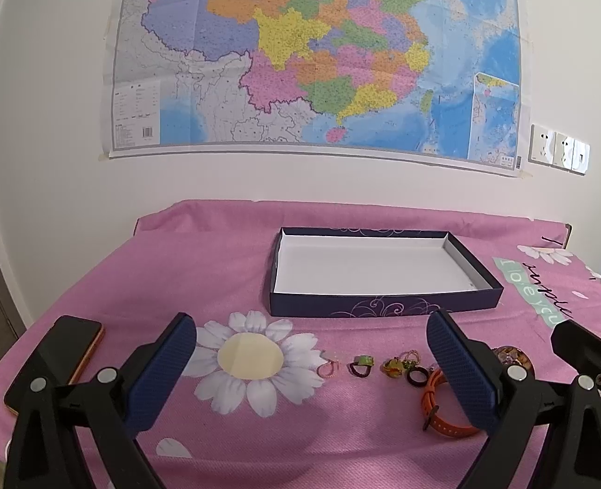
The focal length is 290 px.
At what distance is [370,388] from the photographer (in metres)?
0.223

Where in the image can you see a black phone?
(55, 363)

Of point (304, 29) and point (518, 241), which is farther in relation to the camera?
point (518, 241)

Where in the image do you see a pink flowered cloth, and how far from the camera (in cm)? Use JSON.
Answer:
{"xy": [262, 454], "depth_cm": 16.4}

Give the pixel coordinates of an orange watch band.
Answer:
(439, 423)

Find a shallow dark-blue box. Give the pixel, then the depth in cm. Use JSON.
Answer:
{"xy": [383, 307], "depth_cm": 30.6}

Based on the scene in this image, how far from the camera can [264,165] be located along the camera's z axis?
1.747ft

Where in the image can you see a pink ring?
(328, 370)

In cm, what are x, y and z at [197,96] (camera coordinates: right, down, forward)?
(-20.3, -28.4, 48.0)

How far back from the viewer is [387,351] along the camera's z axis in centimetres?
26.5

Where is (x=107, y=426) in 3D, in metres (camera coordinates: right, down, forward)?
(-0.046, 0.043, 0.046)

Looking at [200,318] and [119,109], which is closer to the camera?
[200,318]

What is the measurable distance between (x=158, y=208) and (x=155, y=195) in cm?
2.9

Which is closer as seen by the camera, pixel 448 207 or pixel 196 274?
pixel 196 274

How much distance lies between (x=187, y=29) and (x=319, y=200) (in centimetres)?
45.2

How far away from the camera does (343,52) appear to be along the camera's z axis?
1.413 ft

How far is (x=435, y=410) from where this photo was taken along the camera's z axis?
18.3cm

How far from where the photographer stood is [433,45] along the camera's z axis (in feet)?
1.339

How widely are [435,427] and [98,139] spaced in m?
0.779

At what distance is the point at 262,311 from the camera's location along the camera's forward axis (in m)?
0.320

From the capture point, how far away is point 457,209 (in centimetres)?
54.6

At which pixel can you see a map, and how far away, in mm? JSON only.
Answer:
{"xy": [318, 43], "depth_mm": 427}

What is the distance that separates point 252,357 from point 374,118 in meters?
0.448
